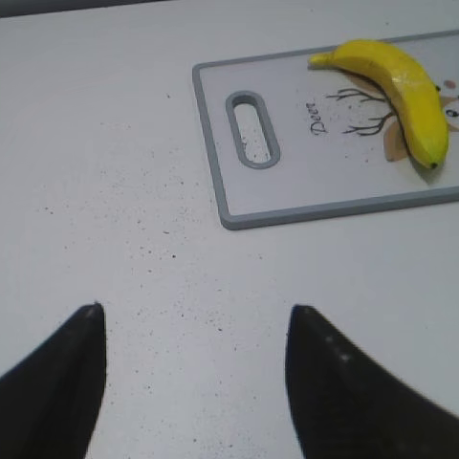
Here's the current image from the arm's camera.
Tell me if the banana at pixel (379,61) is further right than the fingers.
Yes.
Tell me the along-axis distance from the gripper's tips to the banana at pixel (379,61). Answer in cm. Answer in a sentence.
The banana at pixel (379,61) lies ahead of the gripper tips, along the gripper axis, by 39.0 cm.
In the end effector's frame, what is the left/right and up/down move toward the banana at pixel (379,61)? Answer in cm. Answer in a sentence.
Aligning the claw with the banana at pixel (379,61) in the tool frame takes 18.4 cm right and 5.1 cm up.
